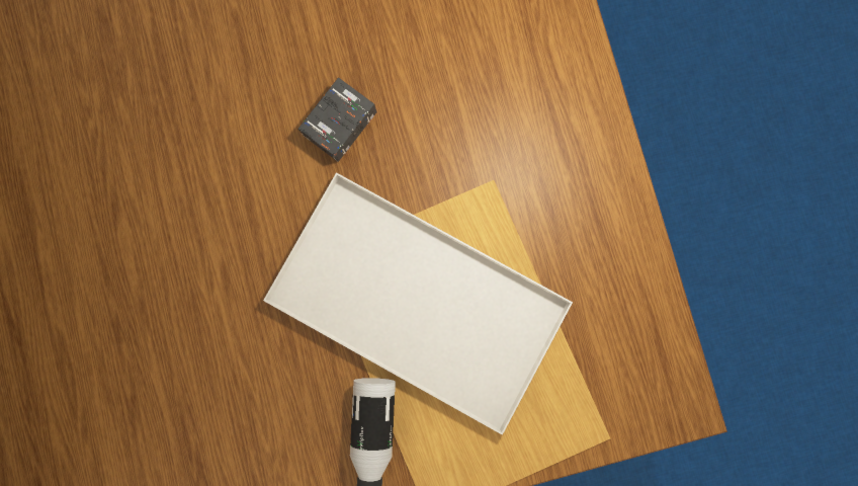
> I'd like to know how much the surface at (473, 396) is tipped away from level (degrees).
0°.
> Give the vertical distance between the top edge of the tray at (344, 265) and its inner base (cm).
2.0 centimeters.
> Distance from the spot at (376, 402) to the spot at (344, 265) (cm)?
17.4 centimeters.
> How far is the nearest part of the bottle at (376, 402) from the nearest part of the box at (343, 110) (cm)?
27.3 centimeters.
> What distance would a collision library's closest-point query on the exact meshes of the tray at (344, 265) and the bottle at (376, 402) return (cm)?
0.7 centimeters.
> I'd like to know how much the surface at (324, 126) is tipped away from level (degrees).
0°.
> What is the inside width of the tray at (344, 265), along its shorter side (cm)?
17.7 centimeters.
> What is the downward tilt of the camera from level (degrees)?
85°.
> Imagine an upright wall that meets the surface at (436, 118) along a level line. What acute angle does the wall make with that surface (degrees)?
90°.
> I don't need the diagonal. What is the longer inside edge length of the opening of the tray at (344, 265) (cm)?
32.8 centimeters.
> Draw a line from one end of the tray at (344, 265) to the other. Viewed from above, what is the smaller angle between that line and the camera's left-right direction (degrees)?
29°.
